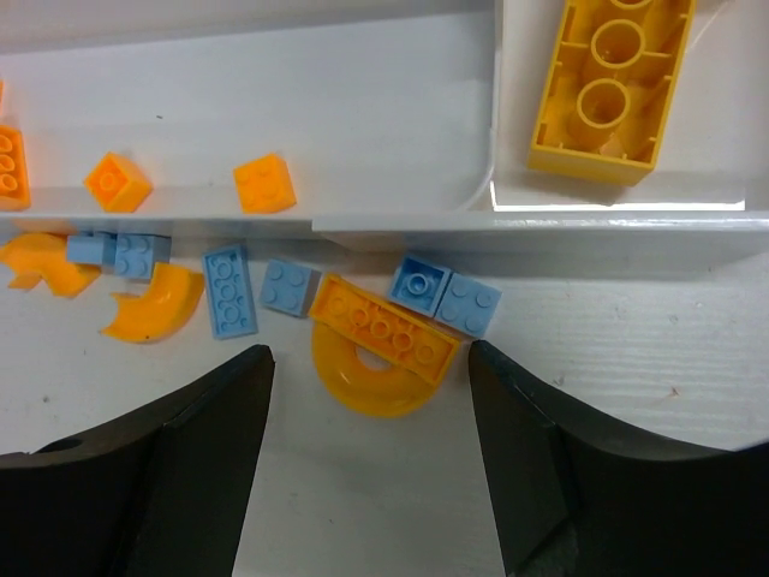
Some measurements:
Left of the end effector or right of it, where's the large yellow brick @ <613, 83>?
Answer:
right
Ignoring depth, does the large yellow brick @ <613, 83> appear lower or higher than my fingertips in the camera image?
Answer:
higher
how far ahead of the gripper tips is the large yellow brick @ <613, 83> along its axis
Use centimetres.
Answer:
3.9cm
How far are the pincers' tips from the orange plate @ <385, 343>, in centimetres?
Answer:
0.6cm
